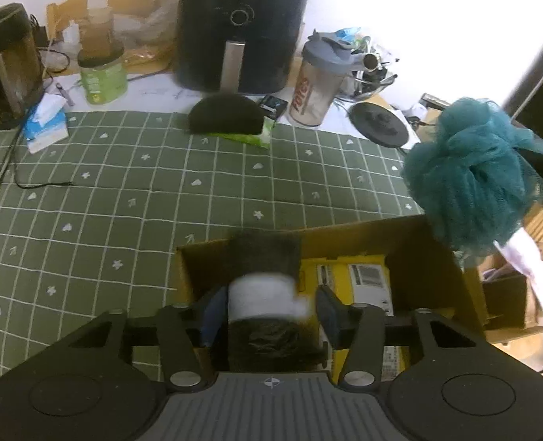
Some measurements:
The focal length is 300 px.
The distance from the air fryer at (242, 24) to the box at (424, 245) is 0.435 metres.
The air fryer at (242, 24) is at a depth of 0.414 metres.
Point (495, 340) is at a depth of 0.518 metres.
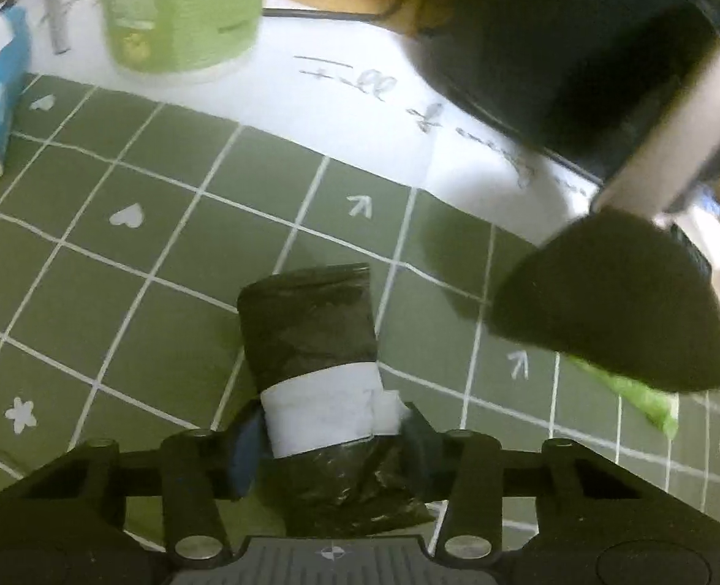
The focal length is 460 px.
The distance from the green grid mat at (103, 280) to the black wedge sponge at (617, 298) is 0.204 metres.
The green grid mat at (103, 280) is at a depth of 0.161 metres.
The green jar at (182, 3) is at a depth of 0.171 metres.
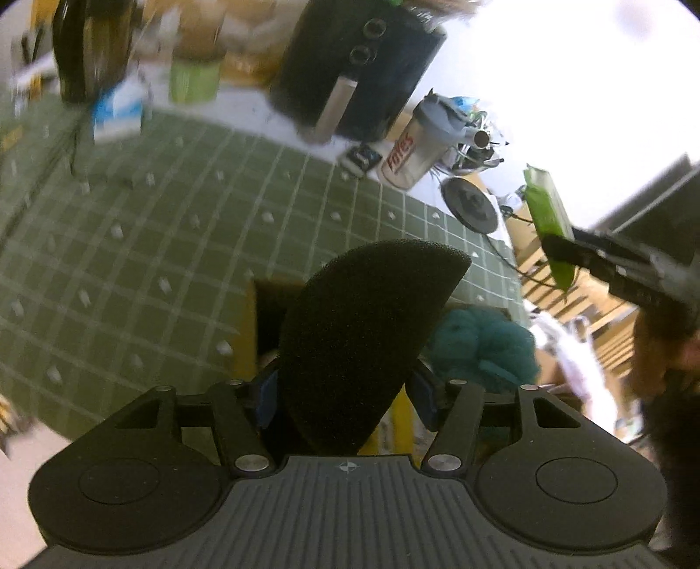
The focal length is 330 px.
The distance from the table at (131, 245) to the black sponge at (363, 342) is 0.351 metres.
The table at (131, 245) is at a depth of 0.329 metres.
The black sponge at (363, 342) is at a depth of 0.111 metres.
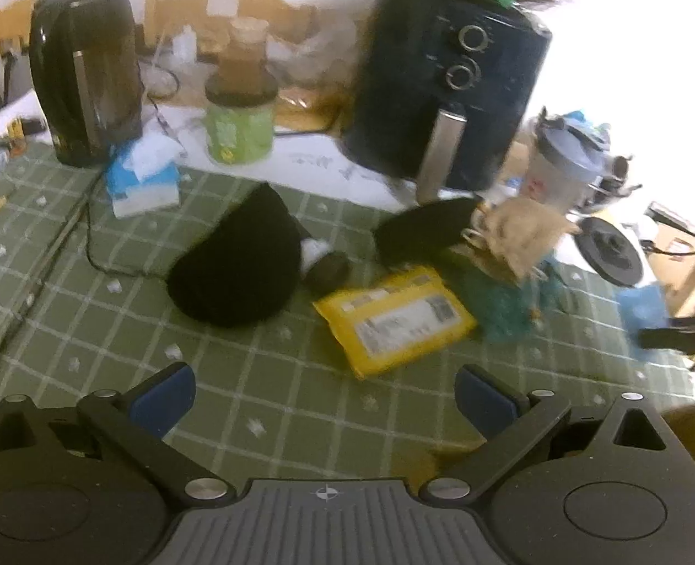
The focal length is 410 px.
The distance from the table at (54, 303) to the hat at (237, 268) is 0.215 metres.
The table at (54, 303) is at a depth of 0.349 metres.
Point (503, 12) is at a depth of 0.363 metres.
